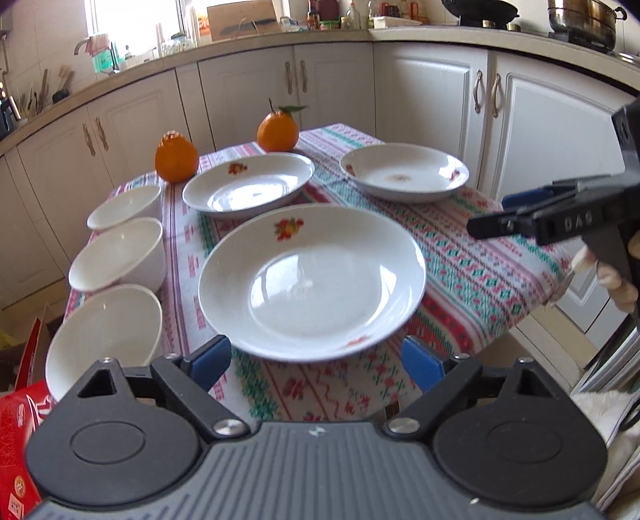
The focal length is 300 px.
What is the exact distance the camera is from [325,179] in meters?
0.428

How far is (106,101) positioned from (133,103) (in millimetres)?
112

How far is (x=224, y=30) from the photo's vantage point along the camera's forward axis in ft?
3.557

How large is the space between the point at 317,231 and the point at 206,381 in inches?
8.41

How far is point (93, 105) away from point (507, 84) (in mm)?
1394

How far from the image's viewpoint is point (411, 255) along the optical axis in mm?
239

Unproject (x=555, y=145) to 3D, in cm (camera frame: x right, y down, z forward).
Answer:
(63.6, -33.2, 55.6)

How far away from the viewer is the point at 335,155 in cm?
51.1

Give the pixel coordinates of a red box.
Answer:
(20, 432)

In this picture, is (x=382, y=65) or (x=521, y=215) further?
(x=382, y=65)

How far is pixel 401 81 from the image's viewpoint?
1.013m

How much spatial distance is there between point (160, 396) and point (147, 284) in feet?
0.631

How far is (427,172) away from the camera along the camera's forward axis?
41.7 centimetres

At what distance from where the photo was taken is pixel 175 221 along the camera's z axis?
14.85 inches

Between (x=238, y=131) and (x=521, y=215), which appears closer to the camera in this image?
(x=521, y=215)

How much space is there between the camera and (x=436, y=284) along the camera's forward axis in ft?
0.817

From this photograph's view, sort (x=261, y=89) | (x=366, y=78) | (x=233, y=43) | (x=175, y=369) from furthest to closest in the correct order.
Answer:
(x=366, y=78)
(x=261, y=89)
(x=233, y=43)
(x=175, y=369)

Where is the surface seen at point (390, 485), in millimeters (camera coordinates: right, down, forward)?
(13, 39, 42)
